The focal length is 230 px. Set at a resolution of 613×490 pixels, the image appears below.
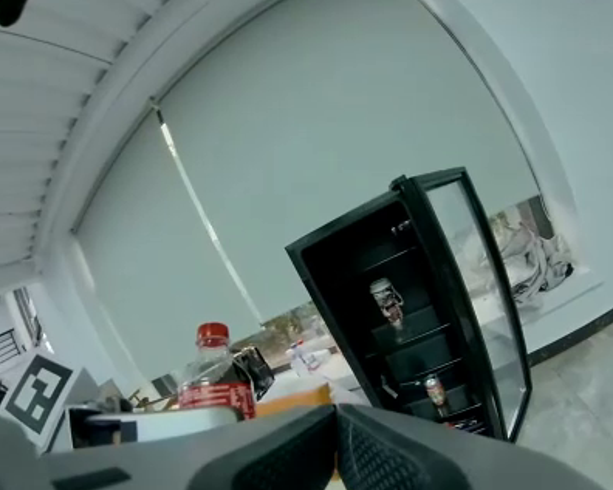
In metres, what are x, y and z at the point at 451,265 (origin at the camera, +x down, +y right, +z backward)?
(0.038, 0.348, -0.499)

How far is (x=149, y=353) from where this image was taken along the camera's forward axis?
1.909 m

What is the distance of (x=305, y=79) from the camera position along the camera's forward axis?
120.7 centimetres

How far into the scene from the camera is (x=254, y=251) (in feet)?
4.562

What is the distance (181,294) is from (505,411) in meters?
2.000

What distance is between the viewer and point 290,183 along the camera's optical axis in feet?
4.194

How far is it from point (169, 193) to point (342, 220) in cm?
145.5

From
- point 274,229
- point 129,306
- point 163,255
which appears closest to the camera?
point 274,229

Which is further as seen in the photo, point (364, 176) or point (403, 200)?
point (364, 176)

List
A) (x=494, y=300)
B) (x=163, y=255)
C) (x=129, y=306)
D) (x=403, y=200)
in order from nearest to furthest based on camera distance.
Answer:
(x=403, y=200)
(x=494, y=300)
(x=163, y=255)
(x=129, y=306)

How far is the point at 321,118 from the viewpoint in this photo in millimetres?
1194

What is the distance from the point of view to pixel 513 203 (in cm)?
89.5

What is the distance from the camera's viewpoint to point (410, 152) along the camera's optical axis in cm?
105.8

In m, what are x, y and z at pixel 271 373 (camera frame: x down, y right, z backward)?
(0.890, -0.270, -1.489)

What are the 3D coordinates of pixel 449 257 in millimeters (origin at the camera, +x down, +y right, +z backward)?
(19, 340, -498)

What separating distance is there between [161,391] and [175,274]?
155.0 centimetres

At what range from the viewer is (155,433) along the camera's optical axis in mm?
98

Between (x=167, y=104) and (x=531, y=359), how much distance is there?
8.951ft

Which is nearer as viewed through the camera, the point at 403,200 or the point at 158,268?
the point at 403,200

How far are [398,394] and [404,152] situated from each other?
110.6 centimetres

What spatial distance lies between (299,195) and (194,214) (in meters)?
0.740

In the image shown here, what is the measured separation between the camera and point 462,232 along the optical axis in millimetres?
675

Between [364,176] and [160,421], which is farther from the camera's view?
[364,176]
